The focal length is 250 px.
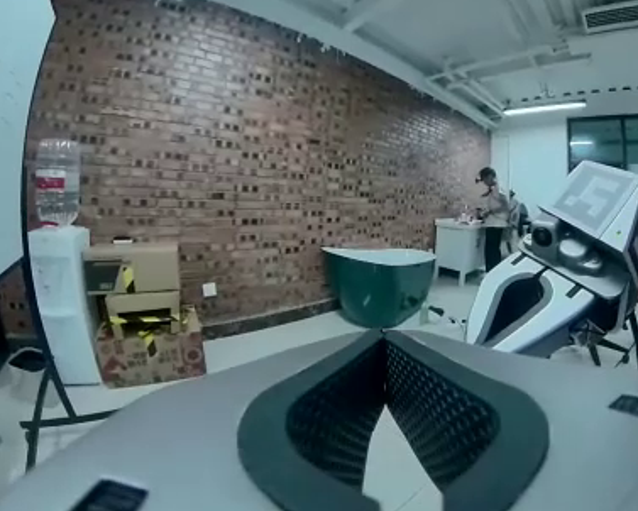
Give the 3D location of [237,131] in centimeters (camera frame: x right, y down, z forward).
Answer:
(-63.0, -87.4, 174.6)

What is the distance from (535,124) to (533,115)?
171 millimetres

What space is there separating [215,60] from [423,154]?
8.145 feet

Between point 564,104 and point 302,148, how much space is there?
3.583 metres

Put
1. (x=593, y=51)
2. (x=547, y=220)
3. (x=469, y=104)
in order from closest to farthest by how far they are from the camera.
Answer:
(x=547, y=220), (x=593, y=51), (x=469, y=104)

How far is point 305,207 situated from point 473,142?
322.2cm

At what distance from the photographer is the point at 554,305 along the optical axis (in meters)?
0.140

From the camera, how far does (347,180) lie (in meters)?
2.328

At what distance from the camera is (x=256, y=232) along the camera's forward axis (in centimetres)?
201.9

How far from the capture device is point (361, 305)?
2.098 meters

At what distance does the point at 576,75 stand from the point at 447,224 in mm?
2928

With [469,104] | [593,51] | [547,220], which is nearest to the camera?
[547,220]

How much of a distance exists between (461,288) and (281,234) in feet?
7.361

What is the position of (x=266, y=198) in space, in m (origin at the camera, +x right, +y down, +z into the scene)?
(-0.417, -0.429, 1.994)

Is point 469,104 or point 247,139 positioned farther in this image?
point 469,104

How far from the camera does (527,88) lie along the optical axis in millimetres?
2470

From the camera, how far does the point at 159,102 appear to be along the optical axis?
1440 millimetres

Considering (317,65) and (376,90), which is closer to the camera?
(317,65)

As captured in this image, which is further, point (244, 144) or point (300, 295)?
point (300, 295)

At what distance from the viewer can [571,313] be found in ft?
0.419

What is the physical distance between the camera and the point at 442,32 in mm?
1821

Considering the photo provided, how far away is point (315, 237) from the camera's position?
7.535ft

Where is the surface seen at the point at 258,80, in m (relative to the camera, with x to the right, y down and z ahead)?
(-0.534, -1.298, 1.697)
